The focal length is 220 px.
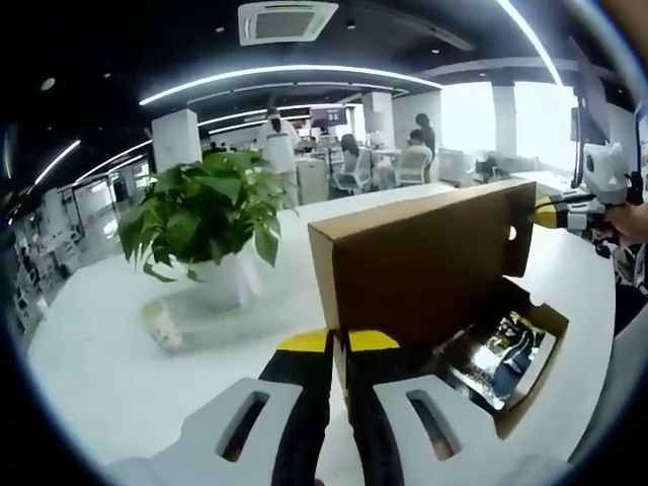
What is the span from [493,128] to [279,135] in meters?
4.630

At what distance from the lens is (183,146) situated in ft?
12.490

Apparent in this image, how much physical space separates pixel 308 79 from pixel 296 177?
3455mm

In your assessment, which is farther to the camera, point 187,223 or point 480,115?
point 480,115

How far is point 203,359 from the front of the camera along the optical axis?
0.271m

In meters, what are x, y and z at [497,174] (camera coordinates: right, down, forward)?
(3.410, -1.231, 3.341)

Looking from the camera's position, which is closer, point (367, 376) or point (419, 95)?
point (367, 376)

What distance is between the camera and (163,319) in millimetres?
268

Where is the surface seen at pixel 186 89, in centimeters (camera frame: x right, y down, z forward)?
(-305.3, -302.9, 292.6)

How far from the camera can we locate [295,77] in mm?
4065

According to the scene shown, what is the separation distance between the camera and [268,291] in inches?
17.52

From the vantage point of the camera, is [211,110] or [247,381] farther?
[211,110]

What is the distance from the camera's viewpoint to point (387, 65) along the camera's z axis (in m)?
3.821

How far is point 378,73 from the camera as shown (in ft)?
12.690

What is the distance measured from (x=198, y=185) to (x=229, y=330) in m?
0.262

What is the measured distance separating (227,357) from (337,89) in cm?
681.7

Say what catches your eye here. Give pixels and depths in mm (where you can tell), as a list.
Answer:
- brown cardboard shoe box (548, 322)
- potted green plant (201, 218): 286 mm
- small pale cup (163, 324): 263 mm
- table (101, 375)

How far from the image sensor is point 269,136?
2344 mm
